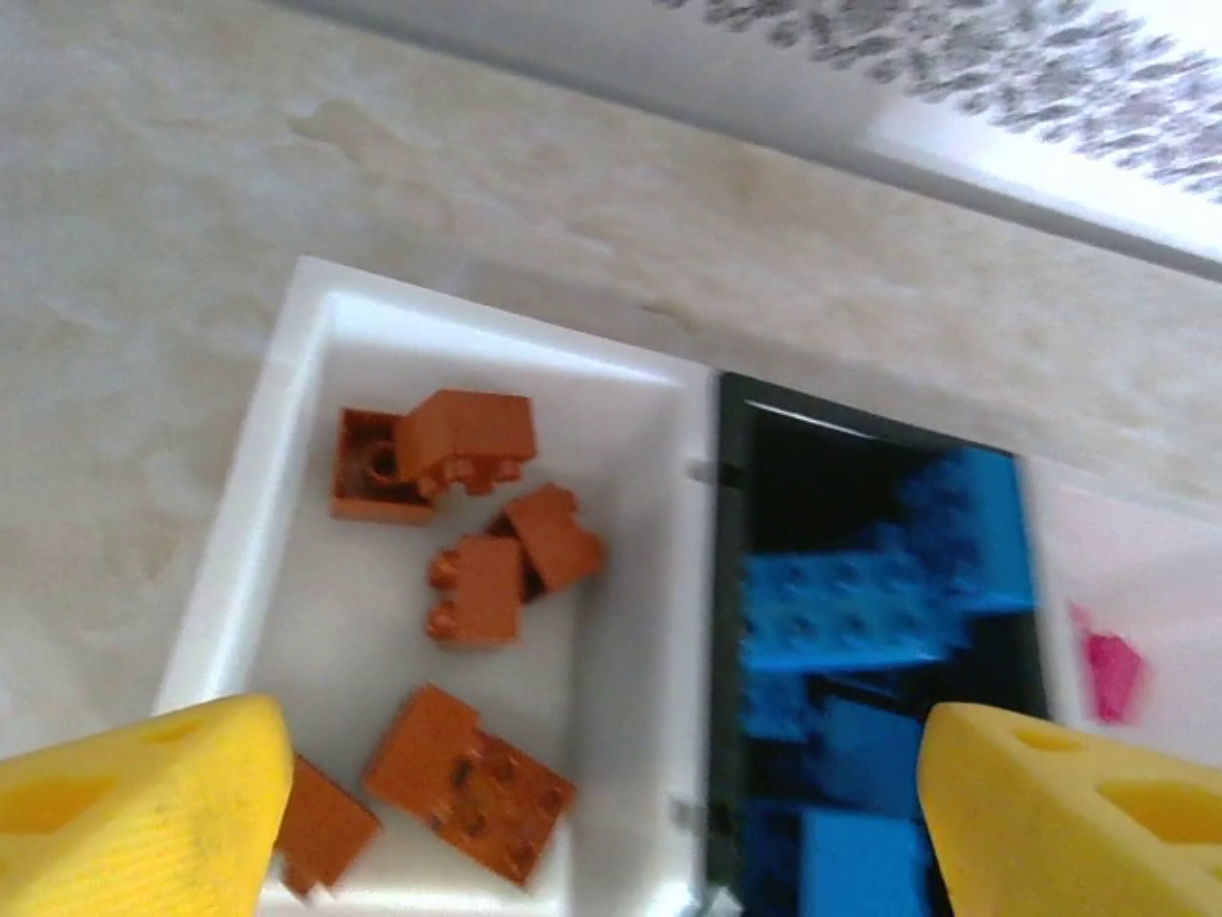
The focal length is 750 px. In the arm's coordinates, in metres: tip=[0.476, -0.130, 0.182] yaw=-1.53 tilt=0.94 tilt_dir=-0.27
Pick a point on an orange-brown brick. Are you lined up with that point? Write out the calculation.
Orange-brown brick: at (329, 826)
Where the gripper would land if lowered straight down: (418, 772)
Offset right in the image ≈ -0.021 m
Offset up in the image ≈ -0.014 m
Image right, in the arm's axes = (cos(yaw), sin(yaw)) = (cos(-1.53), sin(-1.53)) = (0.041, -0.999)
Image up, in the arm's axes = (-sin(yaw), cos(yaw)) = (0.999, 0.041)
Move = offset right × image right + offset up × image up = -0.021 × (0.041, -0.999) + (-0.014) × (0.999, 0.041) = (-0.015, 0.020) m
New position = tip + move = (0.476, -0.130) + (-0.015, 0.020) = (0.461, -0.110) m
Distance to move = √((-0.015)² + 0.020²) = 0.025 m
Lined up (within 0.02 m)? 0.025 ≥ 0.02, so no
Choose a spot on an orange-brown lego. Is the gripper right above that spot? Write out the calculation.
Orange-brown lego: at (464, 438)
Where the gripper would land if lowered straight down: (418, 772)
Offset right in the image ≈ 0.000 m
Offset up in the image ≈ 0.087 m
Image right, in the arm's axes = (cos(yaw), sin(yaw)) = (cos(-1.53), sin(-1.53)) = (0.041, -0.999)
Image up, in the arm's axes = (-sin(yaw), cos(yaw)) = (0.999, 0.041)
Move = offset right × image right + offset up × image up = 0.000 × (0.041, -0.999) + 0.087 × (0.999, 0.041) = (0.087, 0.004) m
New position = tip + move = (0.476, -0.130) + (0.087, 0.004) = (0.563, -0.126) m
Distance to move = √(0.087² + 0.004²) = 0.087 m
Lined up (within 0.02 m)? 0.087 ≥ 0.02, so no
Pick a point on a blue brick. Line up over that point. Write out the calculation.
Blue brick: at (850, 610)
Where the gripper would land if lowered straight down: (418, 772)
Offset right in the image ≈ 0.113 m
Offset up in the image ≈ 0.044 m
Image right, in the arm's axes = (cos(yaw), sin(yaw)) = (cos(-1.53), sin(-1.53)) = (0.041, -0.999)
Image up, in the arm's axes = (-sin(yaw), cos(yaw)) = (0.999, 0.041)
Move = offset right × image right + offset up × image up = 0.113 × (0.041, -0.999) + 0.044 × (0.999, 0.041) = (0.049, -0.111) m
New position = tip + move = (0.476, -0.130) + (0.049, -0.111) = (0.525, -0.241) m
Distance to move = √(0.049² + (-0.111)²) = 0.121 m
Already lined up (within 0.02 m)? 0.121 ≥ 0.02, so no
